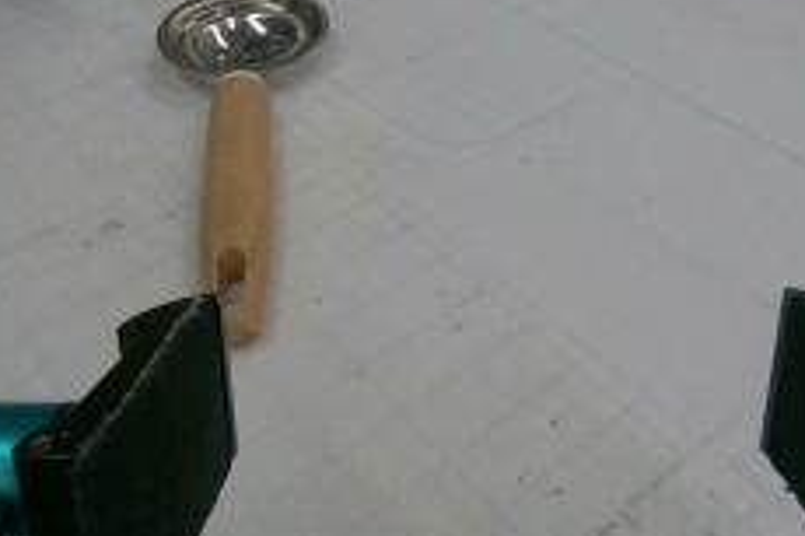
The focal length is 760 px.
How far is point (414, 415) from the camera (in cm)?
21.0
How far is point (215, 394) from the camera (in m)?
0.095
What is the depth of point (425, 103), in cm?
31.0
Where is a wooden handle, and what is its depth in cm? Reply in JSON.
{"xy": [236, 162], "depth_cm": 25.8}
